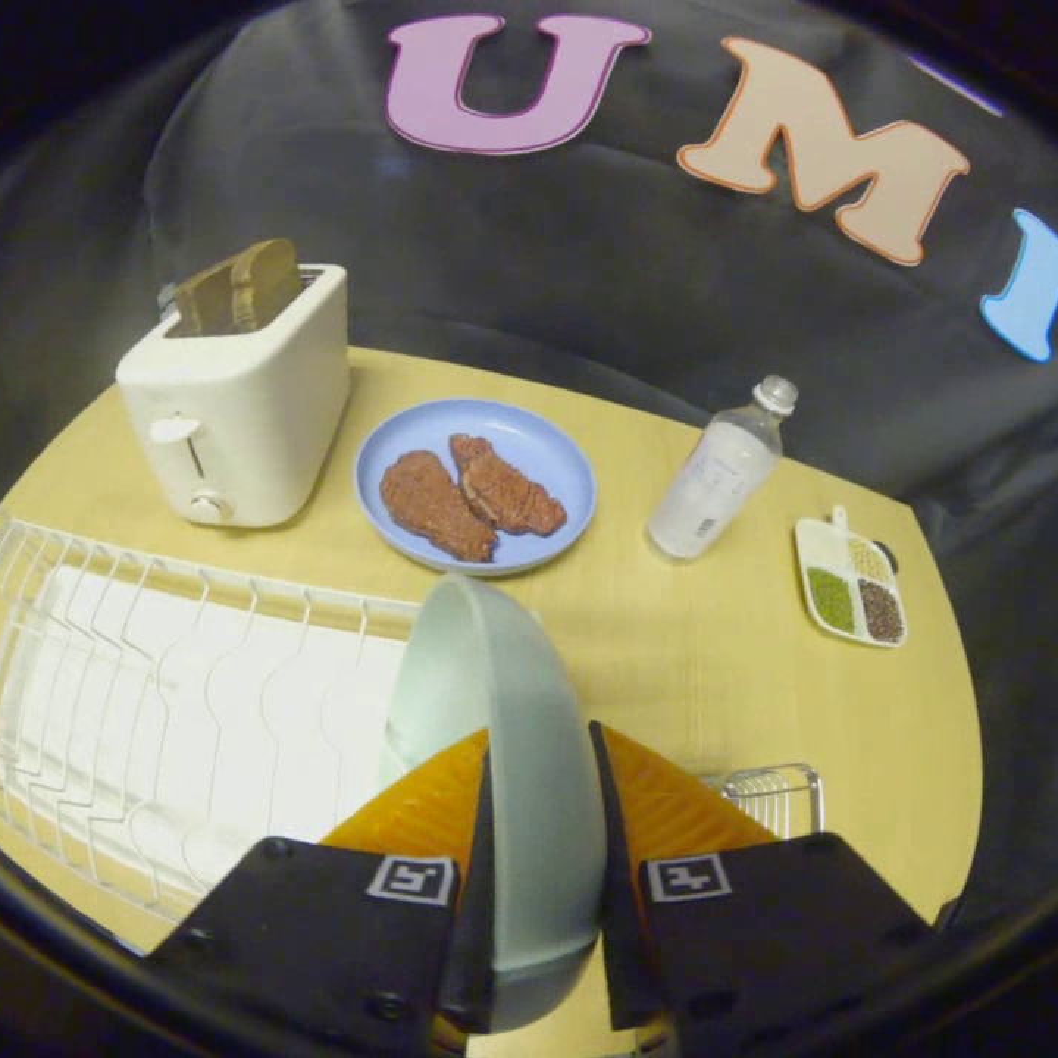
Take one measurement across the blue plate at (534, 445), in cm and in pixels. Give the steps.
Real size ≈ 21.2 cm
Edges: (354, 468), (594, 505)
Size in the image = √((594 - 354)² + (505 - 468)²) = 243 px
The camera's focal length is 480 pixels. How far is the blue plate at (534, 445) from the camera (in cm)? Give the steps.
Distance = focal length × real size / size in the image = 480 × 21.2 / 243 = 41.9 cm
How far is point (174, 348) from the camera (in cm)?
22.7
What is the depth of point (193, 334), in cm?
24.2
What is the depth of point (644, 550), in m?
0.42
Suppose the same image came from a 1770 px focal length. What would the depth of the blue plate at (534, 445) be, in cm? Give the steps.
Distance = focal length × real size / size in the image = 1770 × 21.2 / 243 = 154.4 cm
